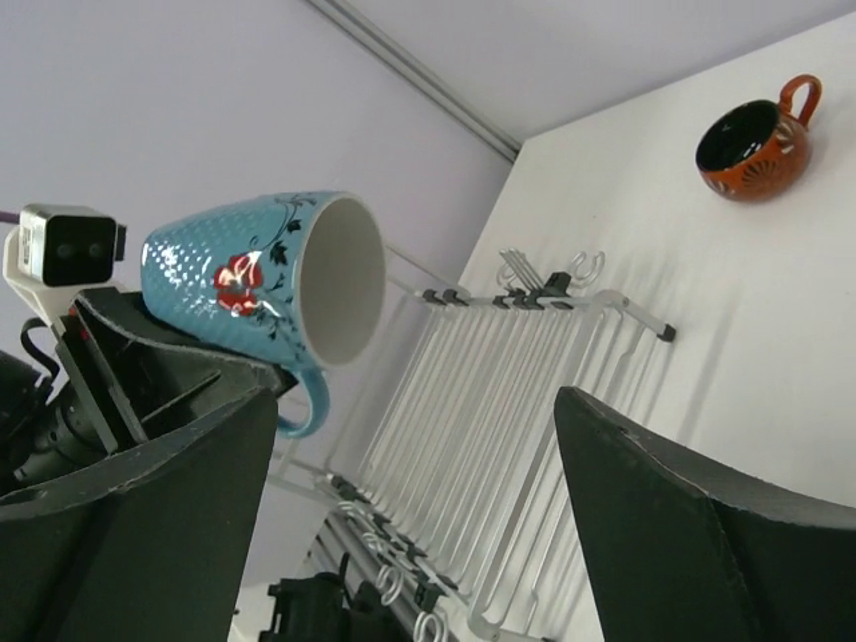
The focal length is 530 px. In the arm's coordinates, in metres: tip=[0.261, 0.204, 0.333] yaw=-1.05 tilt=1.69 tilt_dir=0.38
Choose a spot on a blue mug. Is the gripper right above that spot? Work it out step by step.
Blue mug: pixel (274, 280)
Spot straight below the gripper: right of the image
Offset right in the image ≈ -0.042 m
Offset up in the image ≈ 0.069 m
Image right, in the arm's axes = (cos(yaw), sin(yaw)) = (cos(-1.05), sin(-1.05)) = (0.498, -0.867)
Image up, in the arm's axes = (-sin(yaw), cos(yaw)) = (0.867, 0.498)
Move = offset right * image right + offset up * image up = -0.042 * (0.498, -0.867) + 0.069 * (0.867, 0.498) = (0.039, 0.071) m
Target = tip + move = (0.261, 0.204) + (0.039, 0.071) = (0.300, 0.275) m
Length of the move = sqrt(0.039^2 + 0.071^2) = 0.081 m
Lined up (within 0.02 m)? 0.081 >= 0.02, so no
